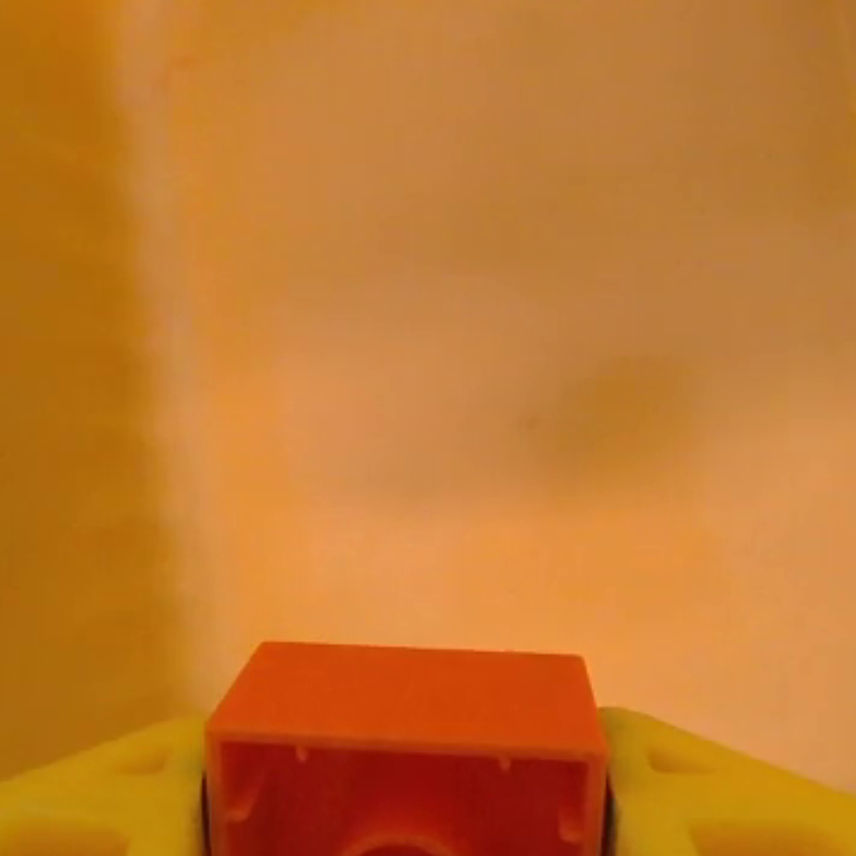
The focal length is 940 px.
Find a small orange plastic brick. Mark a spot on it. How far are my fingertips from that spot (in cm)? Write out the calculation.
Where the fingertips would meet: pixel (417, 759), depth ≈ 9.3 cm
Small orange plastic brick: pixel (405, 739), depth ≈ 7.0 cm
Forward = object depth − fingertip depth = 7.0 − 9.3 = -2.3 cm
Right of the fingertips ≈ -0.1 cm
Down from the fingertips ≈ -1.0 cm
Straight-line distance = √(forward² + right² + down²) = √((-2.3)² + (-0.1)² + (-1.0)²) = 2.5 cm
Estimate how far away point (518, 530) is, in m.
0.160
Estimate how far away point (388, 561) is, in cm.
16.5
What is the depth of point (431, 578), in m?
0.164
